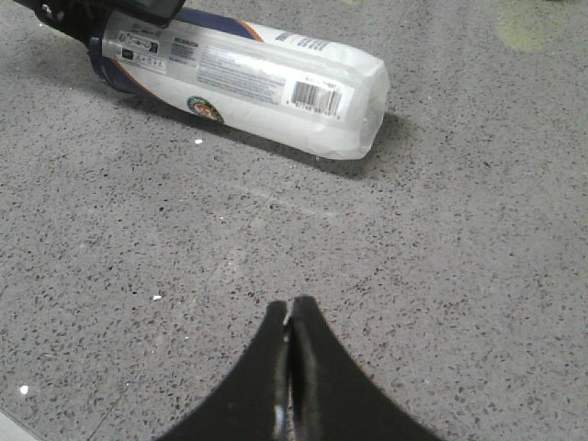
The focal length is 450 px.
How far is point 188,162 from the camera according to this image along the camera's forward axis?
33.6cm

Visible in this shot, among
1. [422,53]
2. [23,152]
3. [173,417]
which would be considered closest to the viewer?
[173,417]

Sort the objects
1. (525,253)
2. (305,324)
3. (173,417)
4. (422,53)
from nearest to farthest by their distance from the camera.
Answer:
(305,324), (173,417), (525,253), (422,53)

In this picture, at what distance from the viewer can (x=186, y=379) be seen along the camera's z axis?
0.23 m

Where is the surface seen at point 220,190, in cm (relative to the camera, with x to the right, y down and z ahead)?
(-5.0, -1.3, 31.6)

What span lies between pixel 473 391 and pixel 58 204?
0.930 ft

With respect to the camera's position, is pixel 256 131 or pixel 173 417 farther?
pixel 256 131

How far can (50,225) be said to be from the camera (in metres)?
0.31

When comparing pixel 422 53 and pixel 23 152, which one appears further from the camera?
pixel 422 53

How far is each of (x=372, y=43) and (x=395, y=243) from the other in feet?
0.73

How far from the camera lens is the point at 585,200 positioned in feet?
0.96

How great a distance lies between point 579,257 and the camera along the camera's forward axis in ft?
0.87

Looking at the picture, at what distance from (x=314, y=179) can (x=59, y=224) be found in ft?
0.57

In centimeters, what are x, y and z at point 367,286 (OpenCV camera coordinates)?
(4.5, 4.4, 26.3)

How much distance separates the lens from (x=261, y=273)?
0.894 ft

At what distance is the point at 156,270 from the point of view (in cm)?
27.8

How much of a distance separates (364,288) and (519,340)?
8.4 centimetres

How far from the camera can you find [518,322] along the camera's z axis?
0.802 feet

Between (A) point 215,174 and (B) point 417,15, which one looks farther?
(B) point 417,15

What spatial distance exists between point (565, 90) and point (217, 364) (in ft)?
1.09

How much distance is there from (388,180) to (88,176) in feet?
0.71

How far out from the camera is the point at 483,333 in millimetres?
242

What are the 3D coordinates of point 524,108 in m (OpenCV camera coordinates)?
(0.179, -0.078, 0.350)
